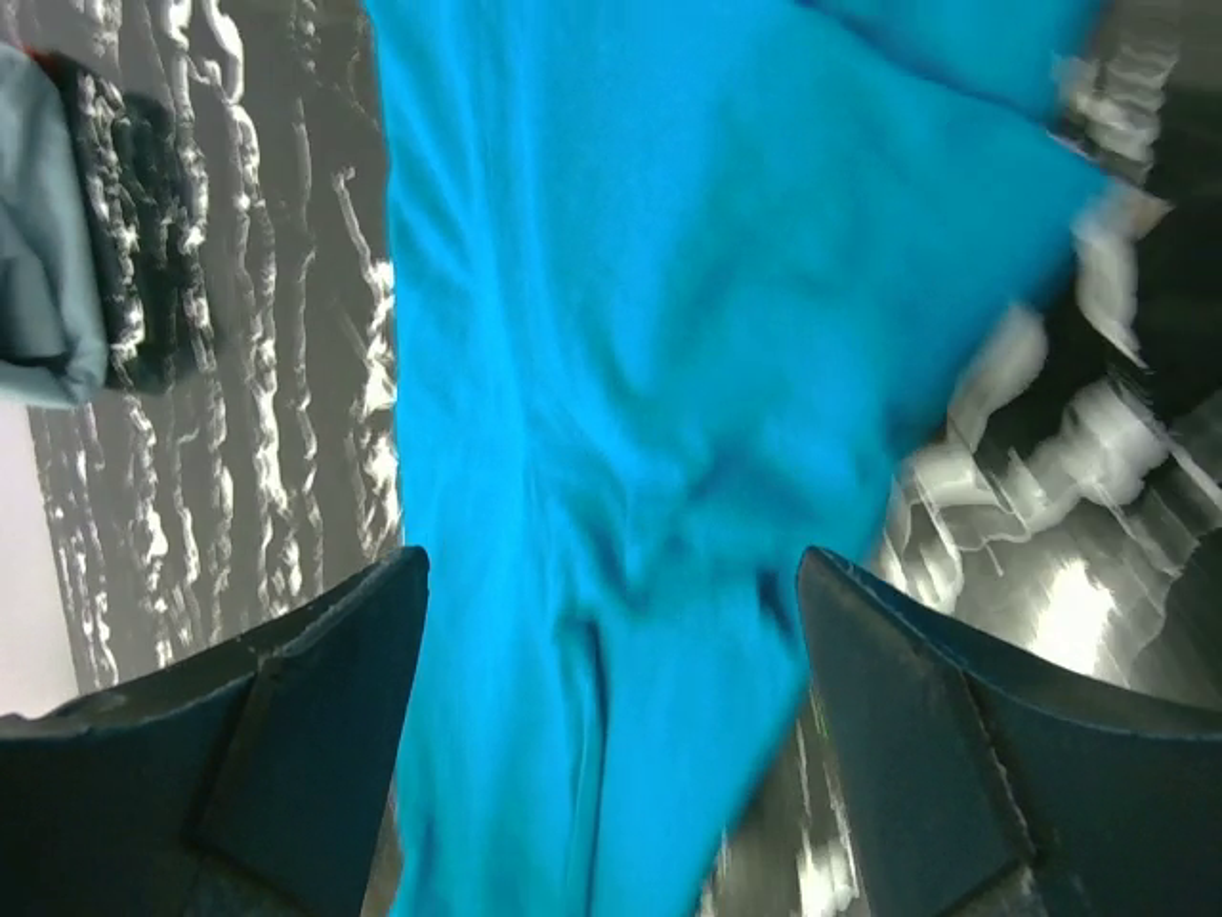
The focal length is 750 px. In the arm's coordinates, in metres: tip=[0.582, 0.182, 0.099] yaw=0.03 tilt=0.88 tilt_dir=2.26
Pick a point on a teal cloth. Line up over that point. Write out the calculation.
Teal cloth: pixel (711, 243)
Going straight down, the gripper lands at: (783, 483)
Offset right in the picture ≈ -0.023 m
Offset up in the picture ≈ 0.068 m
Picture right, in the arm's axes = (cos(yaw), sin(yaw)) = (cos(0.03), sin(0.03)) = (1.000, 0.030)
Picture up, in the arm's axes = (-sin(yaw), cos(yaw)) = (-0.030, 1.000)
Move = offset right × picture right + offset up × picture up = -0.023 × (1.000, 0.030) + 0.068 × (-0.030, 1.000) = (-0.025, 0.067) m
New position = tip + move = (0.582, 0.182) + (-0.025, 0.067) = (0.557, 0.249) m
Distance to move = √((-0.025)² + 0.067²) = 0.072 m
Lined up before the move (within 0.02 m)? 0.072 ≥ 0.02, so no
